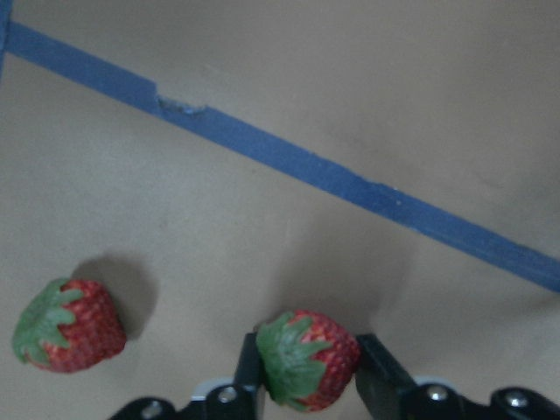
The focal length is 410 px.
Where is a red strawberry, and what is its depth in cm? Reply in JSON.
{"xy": [68, 328], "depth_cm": 13.0}
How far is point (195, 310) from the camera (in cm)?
15.1
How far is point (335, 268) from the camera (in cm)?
13.9
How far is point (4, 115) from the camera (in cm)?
13.3
